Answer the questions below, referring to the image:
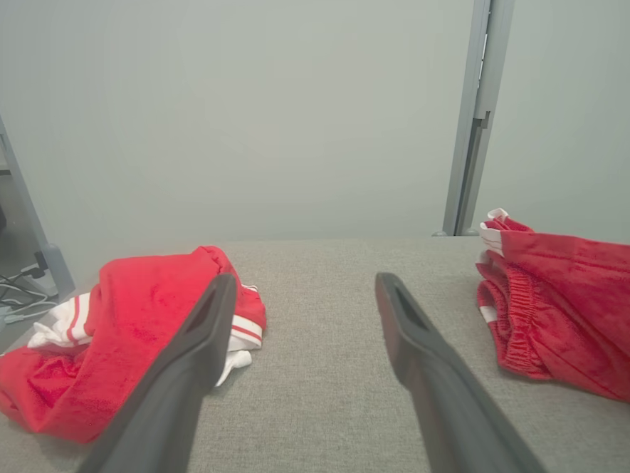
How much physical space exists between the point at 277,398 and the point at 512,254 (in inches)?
8.17

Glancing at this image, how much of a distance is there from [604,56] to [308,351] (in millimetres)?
824

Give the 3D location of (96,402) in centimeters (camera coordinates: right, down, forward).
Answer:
(-12.8, 9.7, 20.2)

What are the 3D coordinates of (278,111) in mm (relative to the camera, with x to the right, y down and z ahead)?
(-72, -254, 716)

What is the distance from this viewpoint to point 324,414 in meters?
0.235

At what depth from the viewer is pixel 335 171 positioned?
77.0 centimetres

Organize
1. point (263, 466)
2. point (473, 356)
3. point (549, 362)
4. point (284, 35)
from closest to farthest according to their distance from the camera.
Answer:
1. point (263, 466)
2. point (549, 362)
3. point (473, 356)
4. point (284, 35)

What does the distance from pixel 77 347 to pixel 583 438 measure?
335mm

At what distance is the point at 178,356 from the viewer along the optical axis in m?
0.077

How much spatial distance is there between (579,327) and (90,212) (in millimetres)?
916

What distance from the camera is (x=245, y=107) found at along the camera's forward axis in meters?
0.712

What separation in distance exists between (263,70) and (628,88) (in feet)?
2.434

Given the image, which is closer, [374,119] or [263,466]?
[263,466]

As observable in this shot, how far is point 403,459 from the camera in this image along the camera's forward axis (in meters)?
0.208

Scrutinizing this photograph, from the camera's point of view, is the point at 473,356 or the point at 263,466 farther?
the point at 473,356

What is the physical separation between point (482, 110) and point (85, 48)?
802 millimetres

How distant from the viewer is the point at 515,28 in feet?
2.147

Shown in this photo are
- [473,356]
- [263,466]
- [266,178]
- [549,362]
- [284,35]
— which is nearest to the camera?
[263,466]

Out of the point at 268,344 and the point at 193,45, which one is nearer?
the point at 268,344

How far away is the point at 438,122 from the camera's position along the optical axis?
2.396 feet

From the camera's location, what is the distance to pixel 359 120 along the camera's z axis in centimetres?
72.5

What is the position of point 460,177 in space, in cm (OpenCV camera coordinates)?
(32.8, -13.1, 78.6)

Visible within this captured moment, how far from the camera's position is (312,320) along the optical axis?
32.0cm
